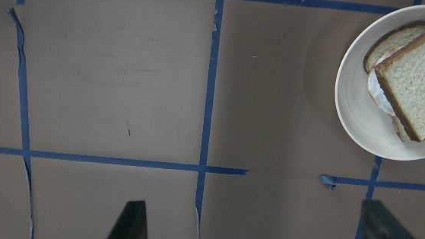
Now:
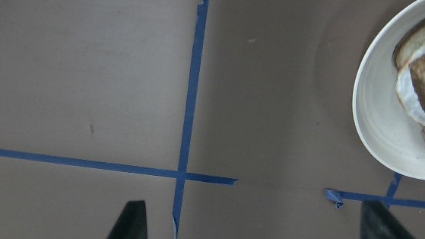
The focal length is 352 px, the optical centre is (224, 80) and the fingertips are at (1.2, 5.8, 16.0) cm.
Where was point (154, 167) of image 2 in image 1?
[180, 162]
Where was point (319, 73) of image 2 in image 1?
[308, 80]
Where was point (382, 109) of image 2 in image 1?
[359, 106]
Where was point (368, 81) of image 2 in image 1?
[346, 83]
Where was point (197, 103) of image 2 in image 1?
[214, 107]
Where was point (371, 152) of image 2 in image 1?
[355, 140]
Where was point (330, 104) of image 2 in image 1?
[319, 104]
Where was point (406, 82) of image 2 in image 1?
[374, 82]
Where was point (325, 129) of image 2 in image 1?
[317, 124]
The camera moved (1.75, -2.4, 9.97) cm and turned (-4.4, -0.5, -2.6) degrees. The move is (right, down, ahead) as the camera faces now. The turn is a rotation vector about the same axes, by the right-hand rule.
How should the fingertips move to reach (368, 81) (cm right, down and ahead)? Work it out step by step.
Match in image 1: (346, 83)
Lens distortion: small
With the camera's turn undone = (346, 83) rotated by (4.4, 0.5, 2.6) degrees = (350, 62)
Disparity in y = 62 - 81 = -19 px
Pixels from centre = 62 - 80 = -18 px
Depth = (focal length * move down - pixels from centre * move ahead) / disparity = (352 * (-2.4) - (-18) * 9.97) / (-19) = (-844.8 - (-179.46)) / (-19) = -665.34 / (-19) = 35.0 cm
Right of the camera = (x - centre x) * depth / focal length = (368 - 224) * 35.0 / 352 = 14.3 cm
Down from the camera = (y - centre y) * depth / focal length = (81 - 80) * 35.0 / 352 = 0.1 cm
From the fingertips = (right, down, depth) - fingertips = (14.3, 0.1, 35.0) - (1.2, 5.8, 16.0) = (13.1, -5.7, 19.0) cm
Between the fingers? no
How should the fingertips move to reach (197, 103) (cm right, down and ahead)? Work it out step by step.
Match in image 1: (214, 107)
Lens distortion: small
With the camera's turn undone = (214, 107) rotated by (4.4, 0.5, 2.6) degrees = (217, 80)
Disparity in y = 80 - 103 = -23 px
Pixels from centre = 80 - 80 = 0 px
Depth = (focal length * move down - pixels from centre * move ahead) / disparity = (352 * (-2.4) - 0 * 9.97) / (-23) = (-844.8 - 0) / (-23) = -844.8 / (-23) = 36.7 cm
Right of the camera = (x - centre x) * depth / focal length = (197 - 224) * 36.7 / 352 = -2.8 cm
Down from the camera = (y - centre y) * depth / focal length = (103 - 80) * 36.7 / 352 = 2.4 cm
From the fingertips = (right, down, depth) - fingertips = (-2.8, 2.4, 36.7) - (1.2, 5.8, 16.0) = (-4.0, -3.4, 20.7) cm
Between the fingers? no
